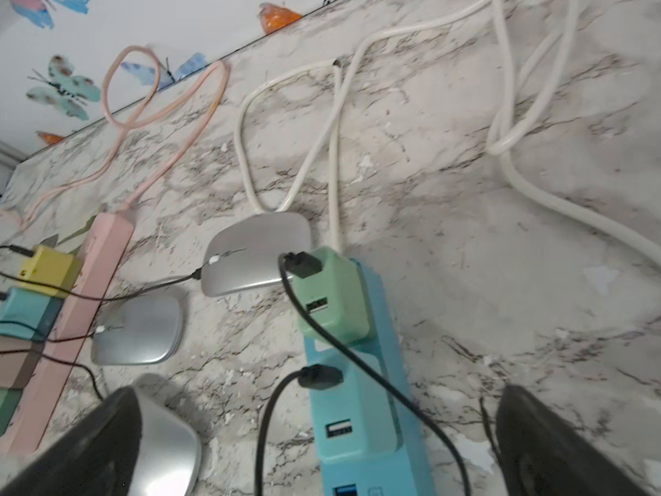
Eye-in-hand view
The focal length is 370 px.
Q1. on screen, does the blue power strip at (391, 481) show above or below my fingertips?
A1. below

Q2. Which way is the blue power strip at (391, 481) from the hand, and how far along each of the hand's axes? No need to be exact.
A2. 4 cm right; 10 cm down; 4 cm forward

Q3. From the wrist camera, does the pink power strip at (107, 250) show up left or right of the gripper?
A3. left

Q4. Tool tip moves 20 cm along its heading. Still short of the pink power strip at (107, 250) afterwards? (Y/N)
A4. Y

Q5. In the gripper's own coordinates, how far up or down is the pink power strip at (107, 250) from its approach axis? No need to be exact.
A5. 14 cm down

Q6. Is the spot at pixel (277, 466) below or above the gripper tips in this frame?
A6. below

